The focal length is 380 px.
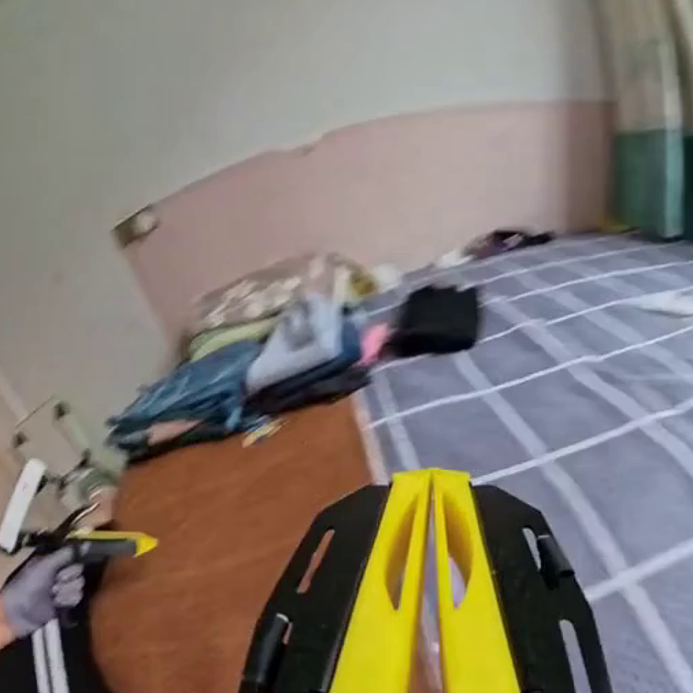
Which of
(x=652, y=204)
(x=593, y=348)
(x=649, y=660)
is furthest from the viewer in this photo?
(x=652, y=204)

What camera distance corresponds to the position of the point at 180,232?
167.7cm

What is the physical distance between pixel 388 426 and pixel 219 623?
46.2cm

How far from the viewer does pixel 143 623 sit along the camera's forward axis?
52.3 centimetres

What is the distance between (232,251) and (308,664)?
1.794 m

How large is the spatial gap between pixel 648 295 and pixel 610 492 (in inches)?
30.78

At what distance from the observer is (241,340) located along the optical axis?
1.267 m

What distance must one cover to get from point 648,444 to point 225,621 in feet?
2.372

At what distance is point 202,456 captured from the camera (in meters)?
0.920

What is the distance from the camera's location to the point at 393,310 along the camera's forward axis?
4.387 ft

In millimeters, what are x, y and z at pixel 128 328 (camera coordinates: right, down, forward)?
(-1042, -151, 1790)

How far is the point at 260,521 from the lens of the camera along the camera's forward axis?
637 mm

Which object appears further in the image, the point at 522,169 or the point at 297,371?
the point at 522,169

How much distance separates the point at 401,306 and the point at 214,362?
63.6 centimetres

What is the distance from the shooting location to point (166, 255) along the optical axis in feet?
5.584

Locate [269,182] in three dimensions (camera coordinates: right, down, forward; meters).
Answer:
(-0.341, -0.694, 1.634)

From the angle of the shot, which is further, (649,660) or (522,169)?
(522,169)

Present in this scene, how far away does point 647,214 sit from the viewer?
1.357 meters

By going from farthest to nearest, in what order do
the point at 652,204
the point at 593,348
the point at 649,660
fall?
the point at 652,204
the point at 593,348
the point at 649,660

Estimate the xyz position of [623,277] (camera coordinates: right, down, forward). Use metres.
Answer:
(0.856, -0.289, 1.058)

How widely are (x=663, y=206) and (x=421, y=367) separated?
52.06 inches

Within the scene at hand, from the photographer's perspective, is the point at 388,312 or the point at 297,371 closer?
the point at 297,371

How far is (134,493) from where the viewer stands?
915mm
